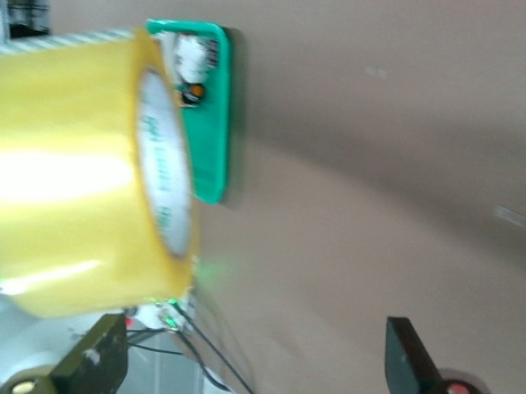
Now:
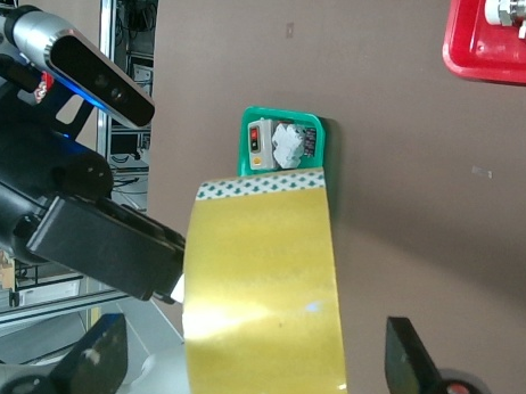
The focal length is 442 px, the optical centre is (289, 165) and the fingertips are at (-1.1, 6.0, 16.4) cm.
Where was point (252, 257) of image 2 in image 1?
[38, 106]
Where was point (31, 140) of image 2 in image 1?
out of view
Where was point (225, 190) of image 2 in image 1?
[27, 48]
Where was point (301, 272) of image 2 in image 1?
[90, 118]
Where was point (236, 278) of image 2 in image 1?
[19, 127]
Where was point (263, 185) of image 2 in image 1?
[69, 41]
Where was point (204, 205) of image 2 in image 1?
out of view
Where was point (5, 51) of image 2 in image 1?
out of view
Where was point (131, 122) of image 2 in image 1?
out of view
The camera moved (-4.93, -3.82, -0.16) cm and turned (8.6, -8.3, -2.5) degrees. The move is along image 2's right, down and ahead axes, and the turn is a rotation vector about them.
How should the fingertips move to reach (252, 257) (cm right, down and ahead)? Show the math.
Same point in image 1: (38, 106)
Lens distortion: small
Without the rotation = (38, 106) rotated by (-8.6, 8.3, 2.5) degrees = (120, 166)
Disparity in x = 120 - 252 = -132 px
Pixels from centre = 120 - 289 = -169 px
Depth = (focal length × move right - pixels from centre × move ahead) / disparity = (442 × (-4.93) - (-169) × (-0.16)) / (-132) = (-2179.06 - 27.04) / (-132) = -2206.1 / (-132) = 16.7 cm
Right of the camera = (x - centre x) × depth / focal length = (252 - 289) × 16.7 / 442 = -1.4 cm
Down from the camera = (y - centre y) × depth / focal length = (257 - 165) × 16.7 / 442 = 3.5 cm
From the fingertips = (right, down, depth) - fingertips = (-1.4, 3.5, 16.7) - (-1.1, 6.0, 16.4) = (-0.3, -2.5, 0.3) cm
Would the fingertips close on that exact spot? no
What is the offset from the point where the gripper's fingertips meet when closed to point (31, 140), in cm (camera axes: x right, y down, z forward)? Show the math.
Same point in image 1: out of view, so can't triangulate
Depth by eye ≈ 29.4 cm
Right of the camera ≈ -17.4 cm
Down from the camera ≈ -1.7 cm
From the fingertips = (right, down, depth) - fingertips = (-17.4, -1.7, 29.4) - (-1.1, 6.0, 16.4) = (-16.3, -7.7, 13.0) cm
Would the fingertips close on that exact spot? no
